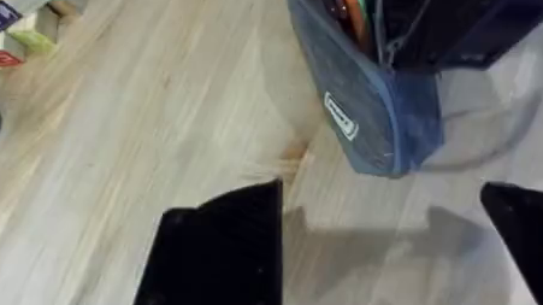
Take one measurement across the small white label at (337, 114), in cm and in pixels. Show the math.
Real size ≈ 3.6 cm
Edges: (324, 100), (355, 134)
Size in the image = sqrt((355 - 324)^2 + (134 - 100)^2) = 46 px
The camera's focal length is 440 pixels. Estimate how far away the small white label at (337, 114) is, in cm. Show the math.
Depth = focal length * real size / size in the image = 440 * 3.6 / 46 = 34.4 cm
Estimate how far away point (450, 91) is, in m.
0.366
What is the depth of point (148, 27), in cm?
42.2
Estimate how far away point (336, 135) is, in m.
0.369
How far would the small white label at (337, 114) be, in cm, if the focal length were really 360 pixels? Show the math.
Depth = focal length * real size / size in the image = 360 * 3.6 / 46 = 28.2 cm
